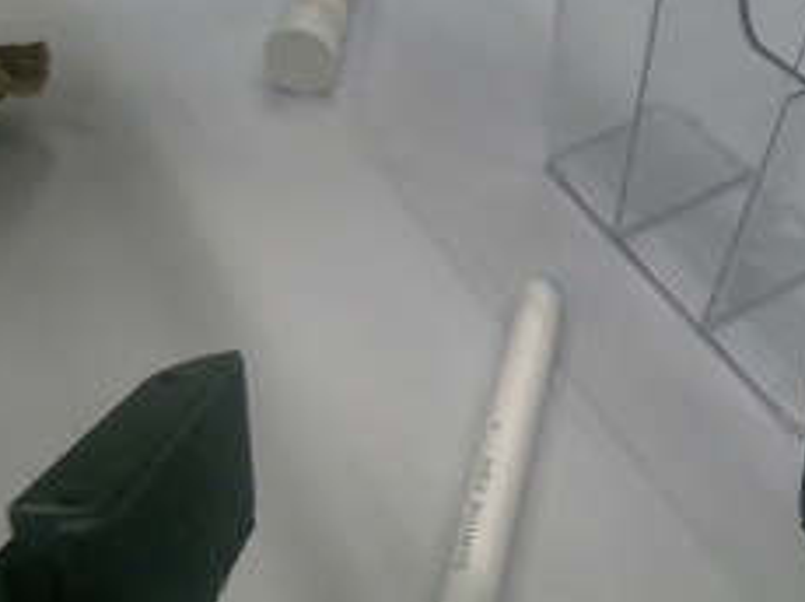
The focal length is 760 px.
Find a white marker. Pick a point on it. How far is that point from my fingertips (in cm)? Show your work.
Where the fingertips would meet: at (504, 394), depth ≈ 11.2 cm
White marker: at (302, 50), depth ≈ 27.3 cm
Ahead = object depth − fingertip depth = 27.3 − 11.2 = 16.1 cm
Right of the fingertips ≈ -6.0 cm
Down from the fingertips ≈ -11.4 cm
Total distance = √(ahead² + right² + down²) = √(16.1² + (-6.0)² + (-11.4)²) = 20.6 cm
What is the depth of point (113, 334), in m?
0.225
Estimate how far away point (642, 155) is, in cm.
20.4
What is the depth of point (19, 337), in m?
0.226
